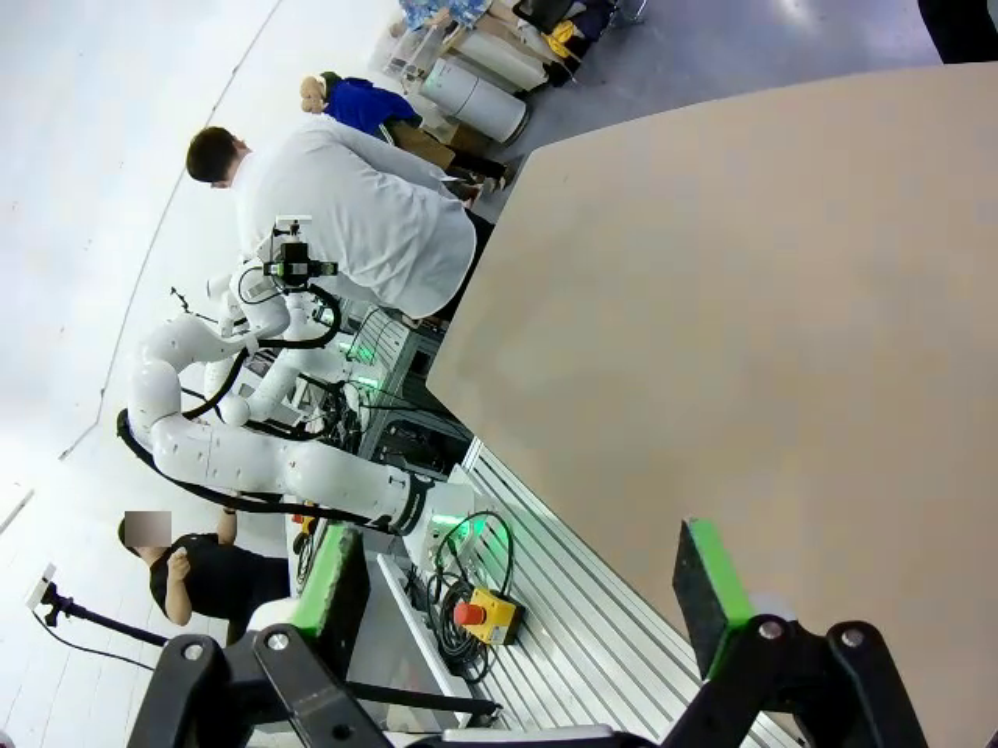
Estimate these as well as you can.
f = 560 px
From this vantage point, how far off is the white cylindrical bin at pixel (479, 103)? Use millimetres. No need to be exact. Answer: Approximately 3297 mm.
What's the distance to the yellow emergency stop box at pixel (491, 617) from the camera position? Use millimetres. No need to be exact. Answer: Approximately 859 mm.
